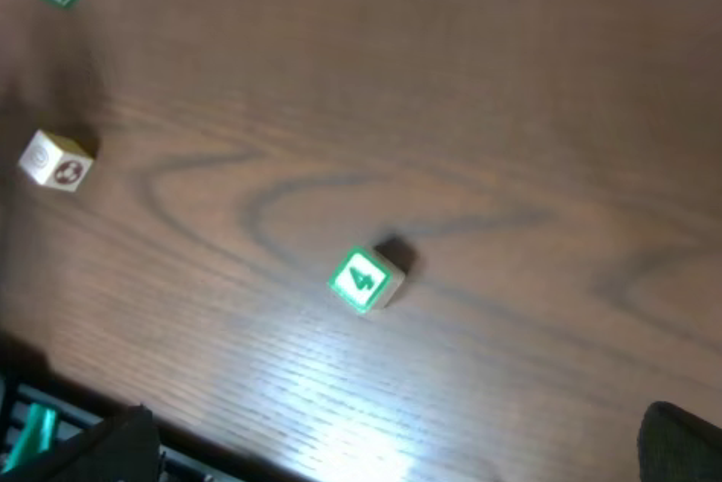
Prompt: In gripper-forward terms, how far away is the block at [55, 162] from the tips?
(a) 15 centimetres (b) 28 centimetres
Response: b

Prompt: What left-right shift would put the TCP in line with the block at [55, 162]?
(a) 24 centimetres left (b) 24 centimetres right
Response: a

